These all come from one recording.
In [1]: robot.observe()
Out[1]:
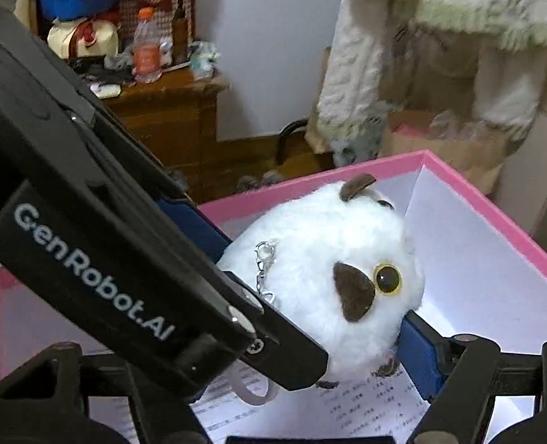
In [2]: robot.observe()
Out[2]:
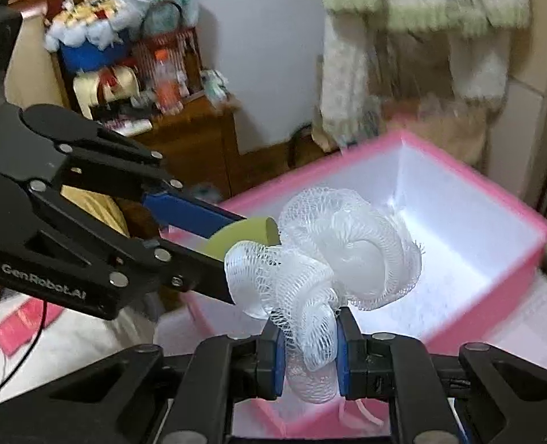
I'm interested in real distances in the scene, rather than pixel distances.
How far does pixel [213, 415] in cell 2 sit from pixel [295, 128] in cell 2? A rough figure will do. 165 cm
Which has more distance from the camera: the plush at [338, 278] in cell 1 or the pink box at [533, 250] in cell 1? the pink box
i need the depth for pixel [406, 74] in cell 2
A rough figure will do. 137 cm
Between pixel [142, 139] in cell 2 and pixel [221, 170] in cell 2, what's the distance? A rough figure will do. 26 cm
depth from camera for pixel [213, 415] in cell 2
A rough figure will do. 7 cm
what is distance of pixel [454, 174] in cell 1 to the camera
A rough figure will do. 25 cm
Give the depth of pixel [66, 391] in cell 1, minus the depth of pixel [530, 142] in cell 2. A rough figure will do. -101 cm
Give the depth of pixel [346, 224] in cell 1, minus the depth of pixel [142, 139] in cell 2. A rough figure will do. -90 cm
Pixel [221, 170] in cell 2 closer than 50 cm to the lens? no
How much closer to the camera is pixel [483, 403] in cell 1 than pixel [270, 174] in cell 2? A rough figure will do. 161 cm
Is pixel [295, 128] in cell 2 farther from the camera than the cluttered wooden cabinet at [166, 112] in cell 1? yes
